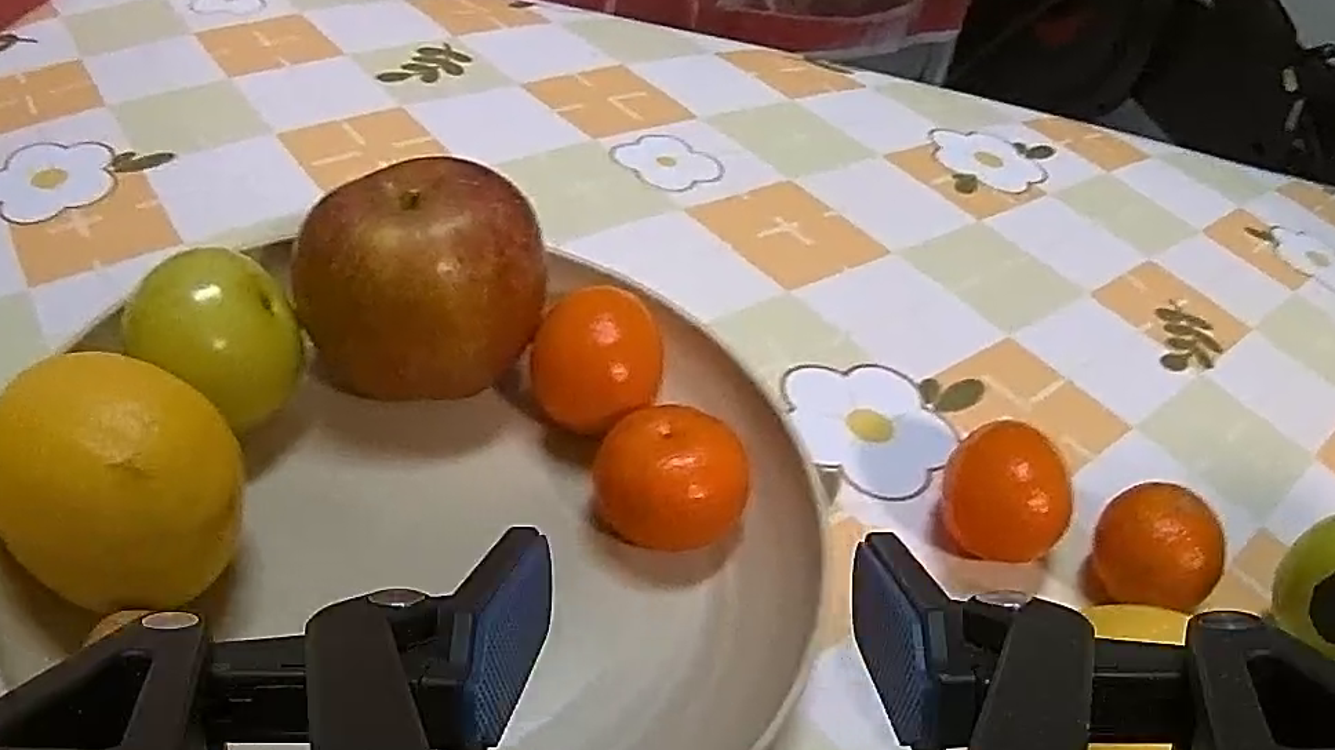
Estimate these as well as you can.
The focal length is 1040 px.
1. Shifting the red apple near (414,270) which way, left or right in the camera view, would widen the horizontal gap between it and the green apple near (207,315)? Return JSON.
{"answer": "right"}
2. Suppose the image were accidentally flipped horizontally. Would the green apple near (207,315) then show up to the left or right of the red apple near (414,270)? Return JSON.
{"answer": "right"}
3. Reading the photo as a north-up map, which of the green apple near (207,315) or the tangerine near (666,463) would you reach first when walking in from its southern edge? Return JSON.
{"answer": "the tangerine"}
